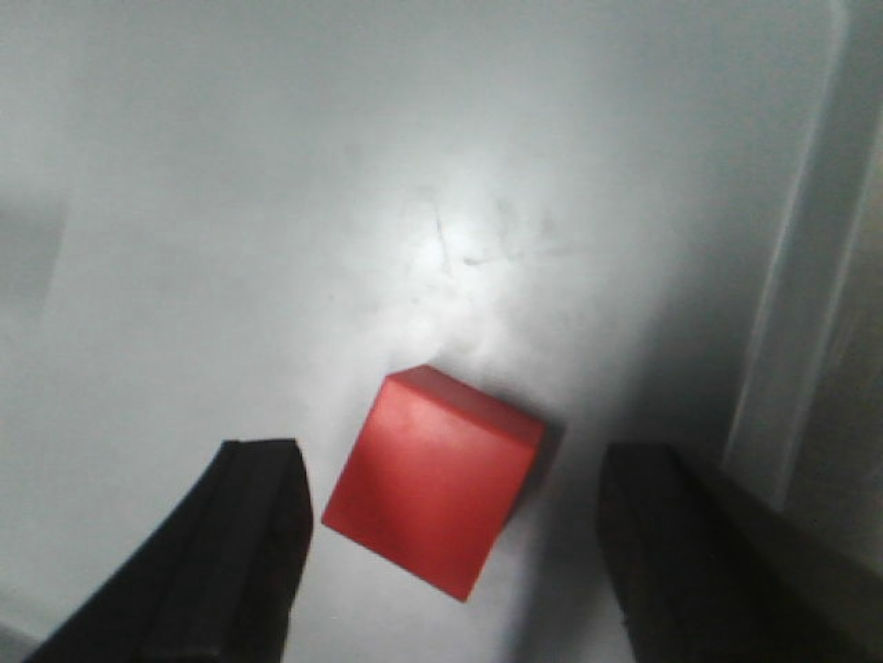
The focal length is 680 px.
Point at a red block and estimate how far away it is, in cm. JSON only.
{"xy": [443, 455], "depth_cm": 13.6}
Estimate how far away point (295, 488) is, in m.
0.11
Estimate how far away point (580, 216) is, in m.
0.17
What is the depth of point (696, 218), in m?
0.17
